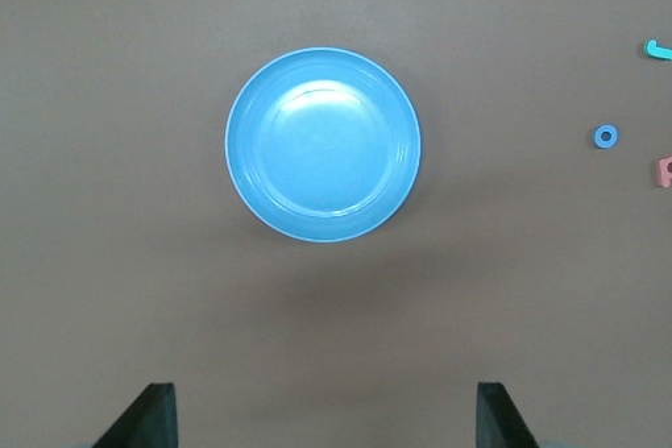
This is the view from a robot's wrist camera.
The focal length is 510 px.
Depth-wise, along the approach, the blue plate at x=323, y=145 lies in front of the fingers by 0.38 metres.
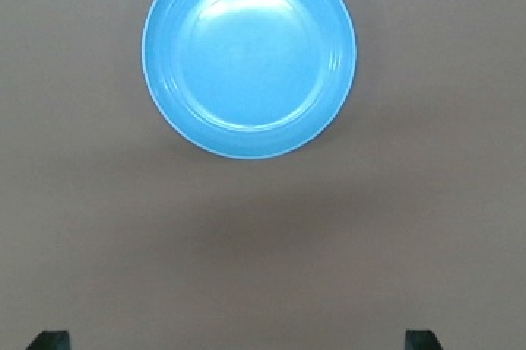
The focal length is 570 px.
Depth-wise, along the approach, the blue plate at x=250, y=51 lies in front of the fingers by 0.39 metres.
